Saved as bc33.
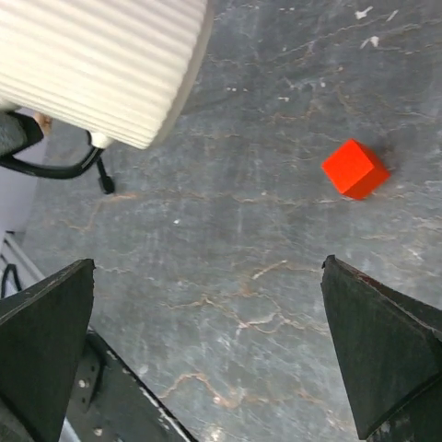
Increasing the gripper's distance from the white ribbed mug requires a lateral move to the right.
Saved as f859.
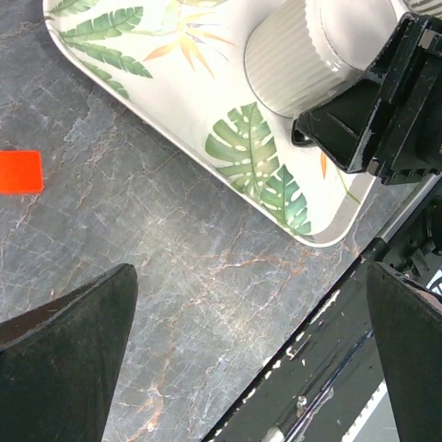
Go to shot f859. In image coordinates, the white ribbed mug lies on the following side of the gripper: right.
